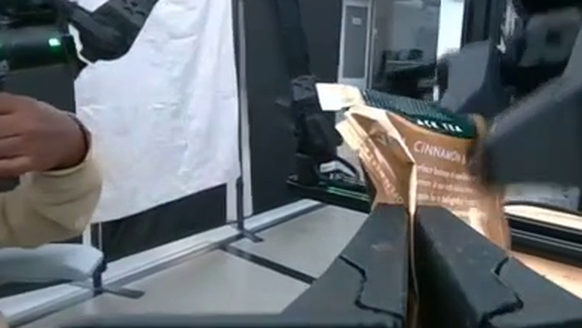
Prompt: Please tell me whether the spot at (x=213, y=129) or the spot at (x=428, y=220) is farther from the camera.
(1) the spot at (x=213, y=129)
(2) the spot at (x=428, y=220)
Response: (1) the spot at (x=213, y=129)

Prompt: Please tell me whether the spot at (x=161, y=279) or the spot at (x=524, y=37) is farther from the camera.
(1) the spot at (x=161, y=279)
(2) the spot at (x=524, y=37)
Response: (1) the spot at (x=161, y=279)

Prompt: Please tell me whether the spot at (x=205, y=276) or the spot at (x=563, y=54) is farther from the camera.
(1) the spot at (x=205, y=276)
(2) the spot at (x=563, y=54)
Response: (1) the spot at (x=205, y=276)

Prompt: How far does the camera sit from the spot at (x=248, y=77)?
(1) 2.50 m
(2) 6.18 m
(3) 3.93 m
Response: (1) 2.50 m

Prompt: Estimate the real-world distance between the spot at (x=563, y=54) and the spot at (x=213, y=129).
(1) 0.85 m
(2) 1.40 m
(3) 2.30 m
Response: (3) 2.30 m

